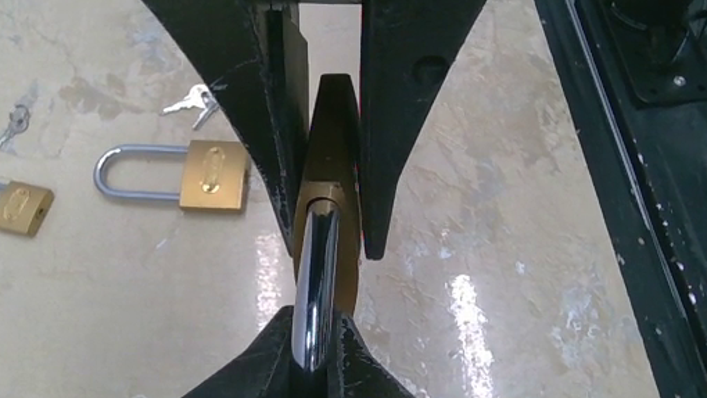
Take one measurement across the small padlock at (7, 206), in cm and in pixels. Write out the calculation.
True span ≈ 3.7 cm
Edges: (1, 230), (14, 182)
Span in pixels = √((14 - 1)² + (230 - 182)²) = 50 px
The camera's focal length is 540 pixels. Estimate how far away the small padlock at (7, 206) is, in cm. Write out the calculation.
Depth = focal length × true span / span in pixels = 540 × 3.7 / 50 = 40.0 cm
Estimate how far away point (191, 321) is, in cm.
36.2
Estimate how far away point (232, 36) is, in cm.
10.8
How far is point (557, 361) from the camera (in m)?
0.353
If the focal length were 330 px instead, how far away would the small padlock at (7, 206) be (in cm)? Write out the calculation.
Depth = focal length × true span / span in pixels = 330 × 3.7 / 50 = 24.4 cm
